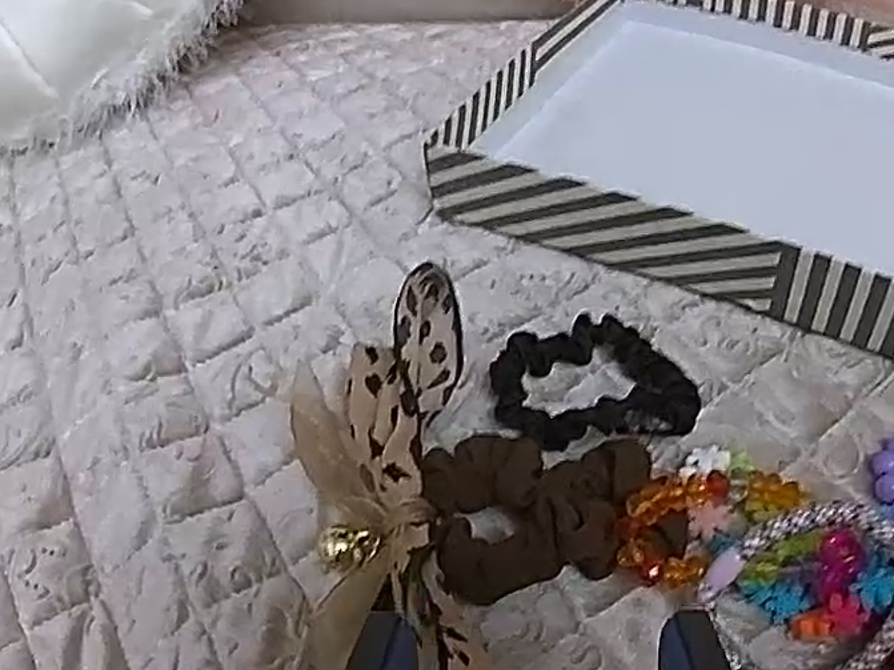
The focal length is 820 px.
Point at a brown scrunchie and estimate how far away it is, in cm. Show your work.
Pixel: (565, 506)
Edges: (437, 529), (631, 493)
Span in the image = √((631 − 437)² + (529 − 493)²) = 197 px
Physical span ≈ 5.6 cm
Depth = focal length × physical span / span in the image = 820 × 5.6 / 197 = 23.3 cm
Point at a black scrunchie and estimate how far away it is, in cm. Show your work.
Pixel: (661, 404)
Edges: (493, 392), (679, 368)
Span in the image = √((679 − 493)² + (392 − 368)²) = 188 px
Physical span ≈ 6.2 cm
Depth = focal length × physical span / span in the image = 820 × 6.2 / 188 = 27.0 cm
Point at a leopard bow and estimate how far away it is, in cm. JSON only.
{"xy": [357, 452], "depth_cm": 23.8}
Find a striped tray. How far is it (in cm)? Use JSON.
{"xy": [824, 169], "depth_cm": 35.8}
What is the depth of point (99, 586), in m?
0.232
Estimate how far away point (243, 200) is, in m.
0.363
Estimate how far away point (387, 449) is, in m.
0.233
